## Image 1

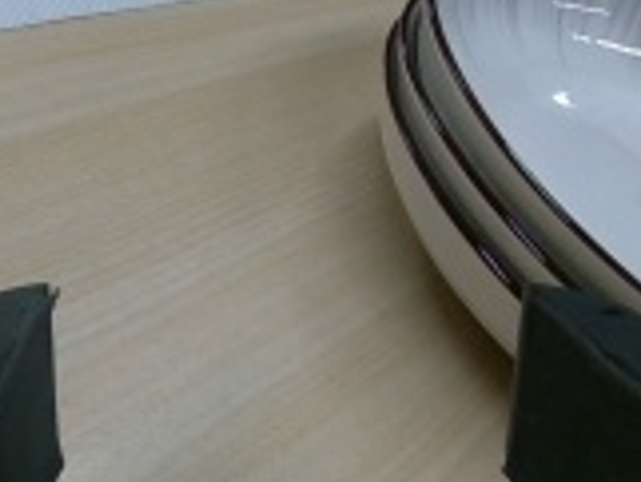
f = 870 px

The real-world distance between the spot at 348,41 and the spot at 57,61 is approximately 109 millimeters.
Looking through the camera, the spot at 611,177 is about 262 millimeters away.
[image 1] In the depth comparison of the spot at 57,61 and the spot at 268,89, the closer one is the spot at 57,61.
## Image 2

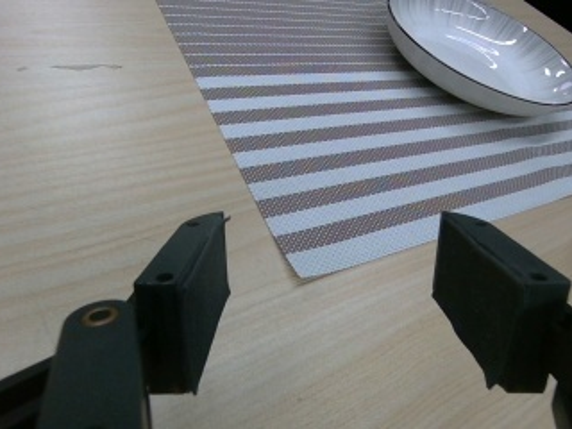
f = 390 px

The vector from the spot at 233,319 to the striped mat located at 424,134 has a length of 191 millimeters.
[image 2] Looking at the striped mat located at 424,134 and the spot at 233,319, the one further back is the striped mat located at 424,134.
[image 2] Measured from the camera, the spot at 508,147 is 288 millimeters away.
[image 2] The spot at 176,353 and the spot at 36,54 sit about 225 millimeters from each other.
